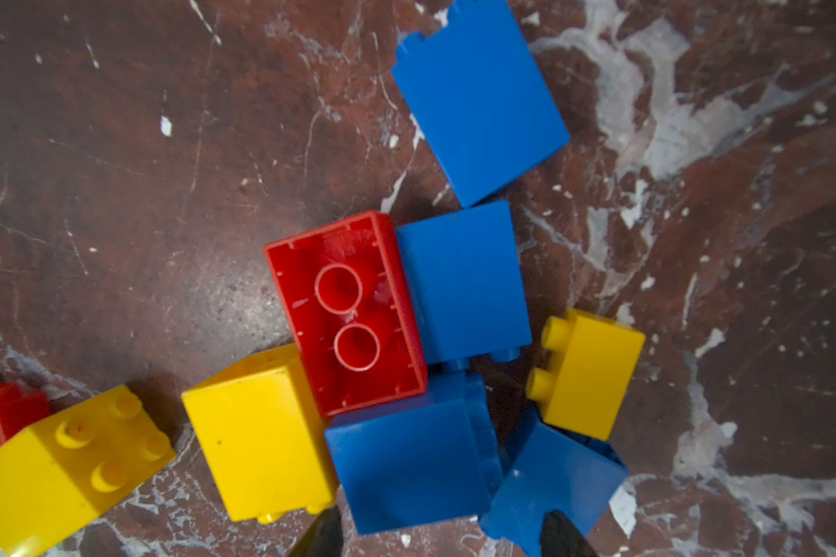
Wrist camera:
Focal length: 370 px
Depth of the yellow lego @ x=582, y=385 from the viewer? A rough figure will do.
Around 4 inches
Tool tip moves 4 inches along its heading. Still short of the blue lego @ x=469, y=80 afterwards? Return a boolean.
False
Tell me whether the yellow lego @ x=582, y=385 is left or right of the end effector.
Right
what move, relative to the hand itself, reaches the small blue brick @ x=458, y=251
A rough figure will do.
0 inches to the right, 2 inches up, 1 inch forward
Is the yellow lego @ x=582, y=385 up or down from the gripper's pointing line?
Up
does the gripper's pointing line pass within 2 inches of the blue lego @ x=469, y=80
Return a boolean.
False
